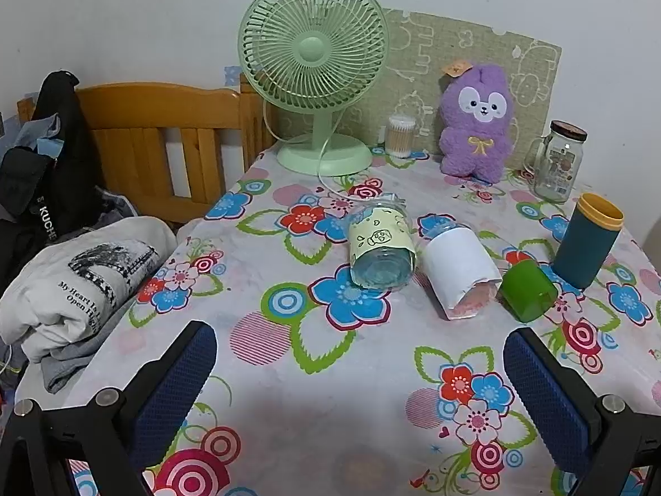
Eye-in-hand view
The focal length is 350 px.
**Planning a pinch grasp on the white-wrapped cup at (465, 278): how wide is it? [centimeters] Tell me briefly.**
The physical width of the white-wrapped cup at (465, 278) comes out to 6.2 centimeters.

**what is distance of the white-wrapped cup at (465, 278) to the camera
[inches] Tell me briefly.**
The distance between the lens and the white-wrapped cup at (465, 278) is 11.6 inches.

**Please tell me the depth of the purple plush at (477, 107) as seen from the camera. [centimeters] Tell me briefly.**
In camera coordinates, the purple plush at (477, 107) has a depth of 56.3 centimeters.

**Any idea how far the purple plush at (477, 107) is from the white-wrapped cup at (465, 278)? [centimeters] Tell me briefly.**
distance from the purple plush at (477, 107) to the white-wrapped cup at (465, 278) is roughly 38.7 centimeters

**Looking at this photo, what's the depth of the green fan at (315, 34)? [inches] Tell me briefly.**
The green fan at (315, 34) lies at roughly 16.1 inches from the camera.

